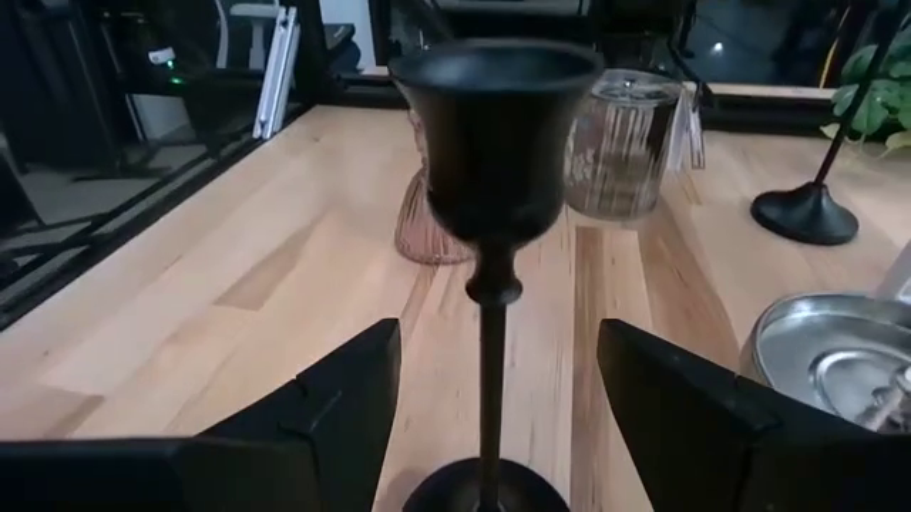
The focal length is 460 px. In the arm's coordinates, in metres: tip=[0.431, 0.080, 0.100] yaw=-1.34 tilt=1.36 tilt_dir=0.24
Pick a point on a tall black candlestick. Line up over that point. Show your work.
Tall black candlestick: pixel (494, 135)
Where the gripper would land: (508, 337)
Offset right in the picture ≈ -0.005 m
Offset up in the picture ≈ -0.022 m, ignoring height (the point only appears above the landing spot because of the viewpoint)
Picture right, in the arm's axes = (cos(yaw), sin(yaw)) = (cos(-1.34), sin(-1.34)) = (0.229, -0.973)
Picture up, in the arm's axes = (-sin(yaw), cos(yaw)) = (0.973, 0.229)
Move = offset right · picture right + offset up · picture up = -0.005 · (0.229, -0.973) + (-0.022) · (0.973, 0.229) = (-0.023, 0.000) m
Goal = tip + move = (0.431, 0.080) + (-0.023, 0.000) = (0.408, 0.080) m
Length of the move = √((-0.023)² + 0.000²) = 0.023 m
Already lined up (within 0.02 m)? 0.023 ≥ 0.02, so no
